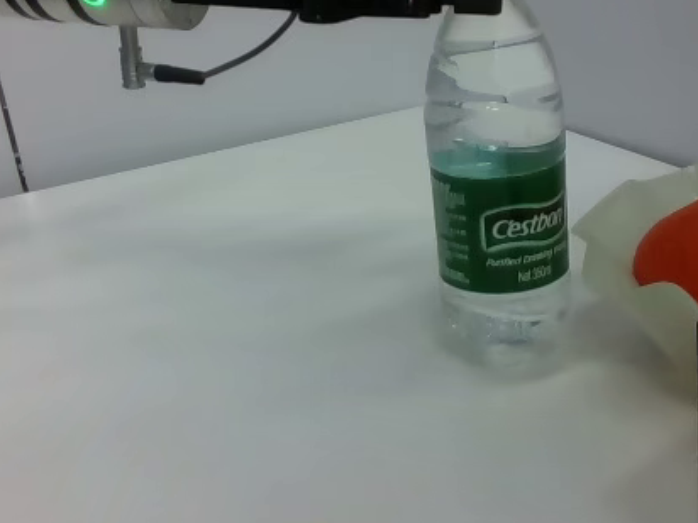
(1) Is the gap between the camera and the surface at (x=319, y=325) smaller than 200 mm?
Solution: no
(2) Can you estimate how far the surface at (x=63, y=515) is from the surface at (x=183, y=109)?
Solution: Around 530 mm, point to point.
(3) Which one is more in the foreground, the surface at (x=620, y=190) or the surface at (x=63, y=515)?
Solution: Pretty sure it's the surface at (x=63, y=515).
